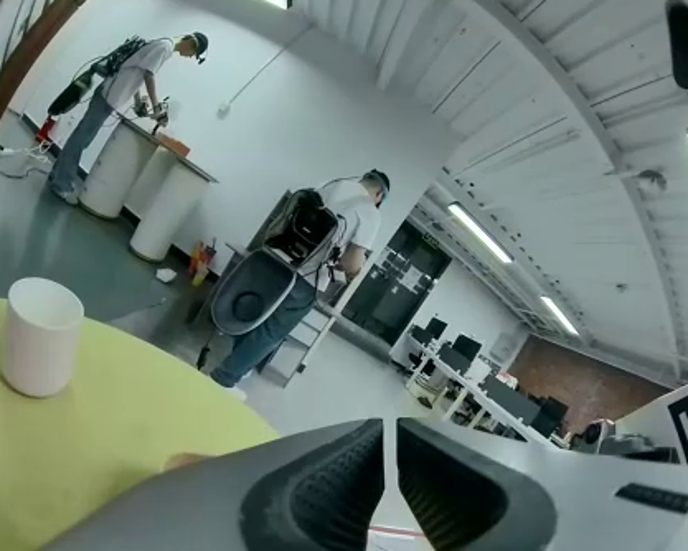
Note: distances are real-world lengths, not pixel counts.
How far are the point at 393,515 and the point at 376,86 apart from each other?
10.801 ft

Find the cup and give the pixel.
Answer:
(38,335)

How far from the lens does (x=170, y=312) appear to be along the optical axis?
138.8cm

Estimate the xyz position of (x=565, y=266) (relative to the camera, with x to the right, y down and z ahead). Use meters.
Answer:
(2.928, -0.197, 2.584)

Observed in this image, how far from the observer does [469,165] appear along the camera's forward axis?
2503 millimetres

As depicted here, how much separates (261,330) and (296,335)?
1.565ft

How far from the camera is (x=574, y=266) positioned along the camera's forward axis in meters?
2.410

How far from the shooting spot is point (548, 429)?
231.3 centimetres

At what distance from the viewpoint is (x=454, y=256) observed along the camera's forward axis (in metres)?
3.865

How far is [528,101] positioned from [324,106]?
1636mm

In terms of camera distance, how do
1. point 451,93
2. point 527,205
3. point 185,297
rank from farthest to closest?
point 527,205 → point 451,93 → point 185,297

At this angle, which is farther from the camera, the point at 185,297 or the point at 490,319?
the point at 490,319

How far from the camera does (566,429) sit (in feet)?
9.013

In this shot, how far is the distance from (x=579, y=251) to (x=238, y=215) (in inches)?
139.98

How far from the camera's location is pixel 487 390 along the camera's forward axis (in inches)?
91.73

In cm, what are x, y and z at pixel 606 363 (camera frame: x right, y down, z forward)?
(450.6, 144.9, 274.2)

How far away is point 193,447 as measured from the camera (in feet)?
0.797

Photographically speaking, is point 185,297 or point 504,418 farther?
point 504,418
